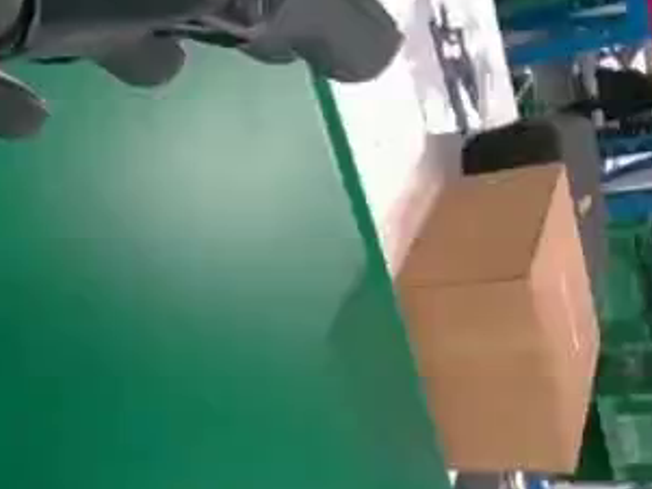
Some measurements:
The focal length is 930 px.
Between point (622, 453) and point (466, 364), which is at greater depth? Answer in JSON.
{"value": "point (622, 453)"}
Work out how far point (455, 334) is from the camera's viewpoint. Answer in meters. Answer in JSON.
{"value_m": 0.815}
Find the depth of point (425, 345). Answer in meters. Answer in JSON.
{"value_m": 0.830}
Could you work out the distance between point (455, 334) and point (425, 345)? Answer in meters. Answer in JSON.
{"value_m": 0.030}
